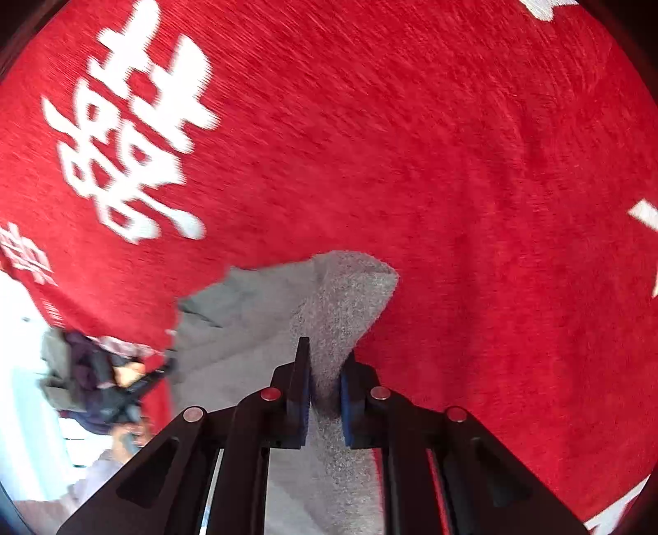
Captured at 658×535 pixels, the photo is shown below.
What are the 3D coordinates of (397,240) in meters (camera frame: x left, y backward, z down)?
(-0.049, -0.163, -0.026)

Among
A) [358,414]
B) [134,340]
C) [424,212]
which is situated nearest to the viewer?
[358,414]

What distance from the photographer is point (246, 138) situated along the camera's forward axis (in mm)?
138

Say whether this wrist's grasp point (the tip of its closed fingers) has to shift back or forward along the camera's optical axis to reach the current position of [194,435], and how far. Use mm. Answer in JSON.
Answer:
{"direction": "back", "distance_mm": 75}

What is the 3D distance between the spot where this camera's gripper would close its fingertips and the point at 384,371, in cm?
5.1

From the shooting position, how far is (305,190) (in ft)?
0.573

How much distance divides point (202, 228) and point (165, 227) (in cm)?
4.1

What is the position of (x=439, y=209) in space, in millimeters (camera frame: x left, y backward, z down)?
(-74, -144, -44)

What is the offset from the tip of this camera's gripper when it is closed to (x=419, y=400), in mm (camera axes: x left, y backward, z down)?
(-60, -11, 41)

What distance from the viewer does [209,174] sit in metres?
0.161

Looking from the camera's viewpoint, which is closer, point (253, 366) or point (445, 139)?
point (445, 139)

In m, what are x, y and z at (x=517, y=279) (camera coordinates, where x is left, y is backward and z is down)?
(-0.111, -0.114, 0.000)

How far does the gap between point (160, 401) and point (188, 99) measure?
855 millimetres

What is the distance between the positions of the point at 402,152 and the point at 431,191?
31 mm

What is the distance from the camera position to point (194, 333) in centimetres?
34.2

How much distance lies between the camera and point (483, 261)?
127 millimetres

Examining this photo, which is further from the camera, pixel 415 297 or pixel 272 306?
pixel 272 306

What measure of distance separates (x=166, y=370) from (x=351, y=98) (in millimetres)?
498

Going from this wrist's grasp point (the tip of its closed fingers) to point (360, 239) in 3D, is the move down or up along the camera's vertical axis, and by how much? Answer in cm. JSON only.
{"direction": "up", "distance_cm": 6.6}

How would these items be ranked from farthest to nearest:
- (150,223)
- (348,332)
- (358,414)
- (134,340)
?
(134,340) > (150,223) > (348,332) > (358,414)

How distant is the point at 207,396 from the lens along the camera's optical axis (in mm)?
287

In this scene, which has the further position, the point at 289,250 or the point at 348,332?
the point at 289,250

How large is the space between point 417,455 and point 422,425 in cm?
1.7

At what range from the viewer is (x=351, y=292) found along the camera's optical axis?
120mm

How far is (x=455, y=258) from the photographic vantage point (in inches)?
5.43

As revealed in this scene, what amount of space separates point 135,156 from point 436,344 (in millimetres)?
252

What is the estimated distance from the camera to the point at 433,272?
146 millimetres
